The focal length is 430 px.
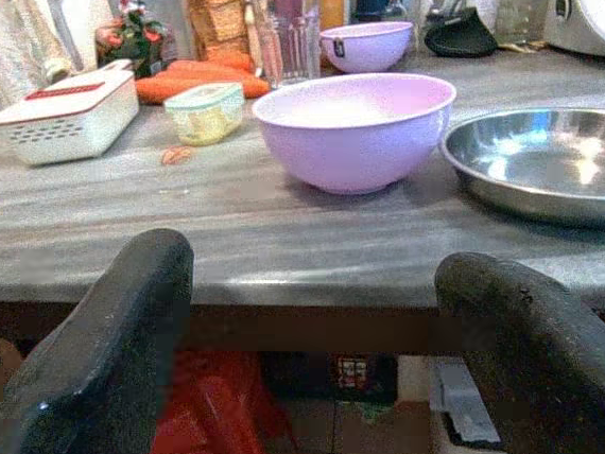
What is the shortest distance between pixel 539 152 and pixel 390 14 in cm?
50.1

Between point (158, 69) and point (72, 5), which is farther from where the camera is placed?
point (72, 5)

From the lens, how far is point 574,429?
0.200 ft

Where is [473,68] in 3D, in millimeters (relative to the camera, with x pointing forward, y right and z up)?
(628, 251, 233)

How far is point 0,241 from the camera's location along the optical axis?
1.052 ft

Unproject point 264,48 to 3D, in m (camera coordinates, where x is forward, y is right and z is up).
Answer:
(0.504, -0.044, 0.211)

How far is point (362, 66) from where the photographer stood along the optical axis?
64.5cm

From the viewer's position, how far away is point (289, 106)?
357 millimetres

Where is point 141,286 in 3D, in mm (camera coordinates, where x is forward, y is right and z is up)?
(73, -28, -10)

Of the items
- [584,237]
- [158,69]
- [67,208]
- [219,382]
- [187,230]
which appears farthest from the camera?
[158,69]

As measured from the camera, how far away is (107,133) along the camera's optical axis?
47.5 centimetres

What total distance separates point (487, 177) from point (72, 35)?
3.126ft

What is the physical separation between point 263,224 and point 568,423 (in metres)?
0.24

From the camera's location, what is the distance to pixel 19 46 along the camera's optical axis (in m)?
0.87

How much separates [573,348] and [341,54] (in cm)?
63.6

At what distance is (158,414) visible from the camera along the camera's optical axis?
81mm

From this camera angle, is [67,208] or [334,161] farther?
[67,208]

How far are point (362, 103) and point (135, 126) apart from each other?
1.078ft

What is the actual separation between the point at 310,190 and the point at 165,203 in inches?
4.62

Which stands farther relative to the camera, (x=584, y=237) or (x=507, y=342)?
(x=584, y=237)

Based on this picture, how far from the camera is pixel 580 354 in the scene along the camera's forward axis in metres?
0.06

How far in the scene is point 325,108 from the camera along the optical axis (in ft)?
1.22

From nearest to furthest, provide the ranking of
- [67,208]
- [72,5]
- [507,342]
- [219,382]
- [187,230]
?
[507,342] < [187,230] < [67,208] < [219,382] < [72,5]
